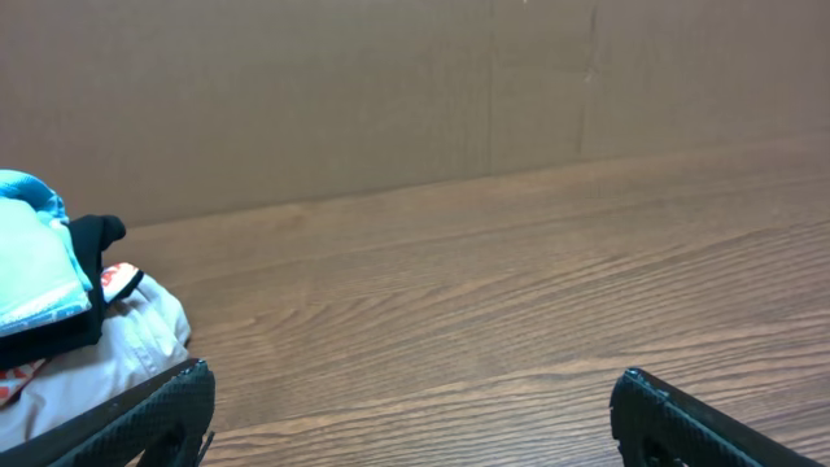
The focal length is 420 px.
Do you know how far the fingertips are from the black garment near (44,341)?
24.7 centimeters.
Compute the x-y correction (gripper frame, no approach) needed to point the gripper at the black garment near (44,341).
Left by 20.5 centimeters; down by 8.3 centimeters.
